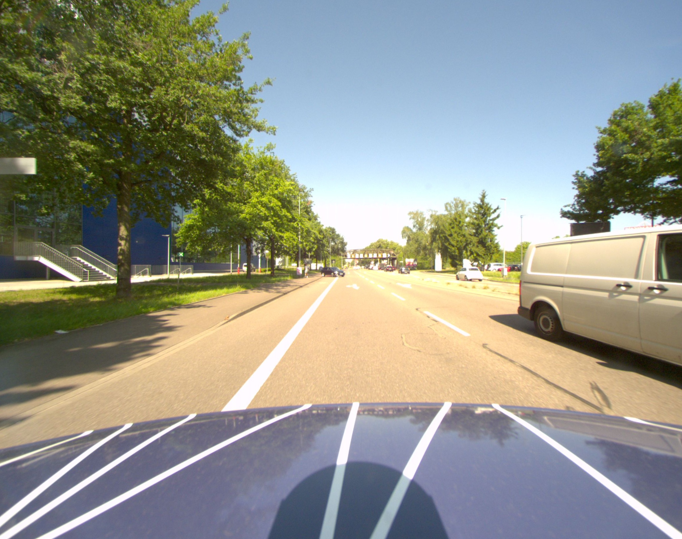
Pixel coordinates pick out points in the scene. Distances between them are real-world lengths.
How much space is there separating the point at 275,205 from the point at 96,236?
17.5 meters

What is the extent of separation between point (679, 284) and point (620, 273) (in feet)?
1.74

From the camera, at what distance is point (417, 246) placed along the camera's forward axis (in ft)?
248

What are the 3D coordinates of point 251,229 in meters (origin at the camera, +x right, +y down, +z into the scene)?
(-7.55, -3.41, 23.67)

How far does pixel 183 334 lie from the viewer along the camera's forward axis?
682 centimetres

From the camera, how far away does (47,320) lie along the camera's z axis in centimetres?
833

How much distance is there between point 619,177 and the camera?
57.7ft

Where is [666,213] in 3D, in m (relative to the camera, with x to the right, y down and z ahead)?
(20.69, -3.56, 16.02)

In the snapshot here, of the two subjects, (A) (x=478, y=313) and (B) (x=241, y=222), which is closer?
(A) (x=478, y=313)

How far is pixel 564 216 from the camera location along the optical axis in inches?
823

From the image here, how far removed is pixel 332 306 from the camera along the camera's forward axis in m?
11.0

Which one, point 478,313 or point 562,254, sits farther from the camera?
point 478,313

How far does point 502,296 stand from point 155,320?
929 cm

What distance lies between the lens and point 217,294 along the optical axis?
13.4 meters

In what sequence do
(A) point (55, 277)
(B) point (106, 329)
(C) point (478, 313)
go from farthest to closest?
1. (A) point (55, 277)
2. (C) point (478, 313)
3. (B) point (106, 329)

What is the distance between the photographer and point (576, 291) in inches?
164

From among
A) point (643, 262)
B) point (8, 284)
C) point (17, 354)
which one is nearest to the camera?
point (643, 262)

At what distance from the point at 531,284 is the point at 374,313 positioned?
4.93 m

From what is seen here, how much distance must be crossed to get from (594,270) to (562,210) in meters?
21.7

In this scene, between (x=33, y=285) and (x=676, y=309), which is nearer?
(x=676, y=309)

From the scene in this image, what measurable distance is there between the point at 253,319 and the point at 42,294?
501 inches

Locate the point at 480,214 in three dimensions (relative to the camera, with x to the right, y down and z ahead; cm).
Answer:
(2316, -909, 4334)

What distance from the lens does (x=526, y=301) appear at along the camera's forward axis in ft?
17.4
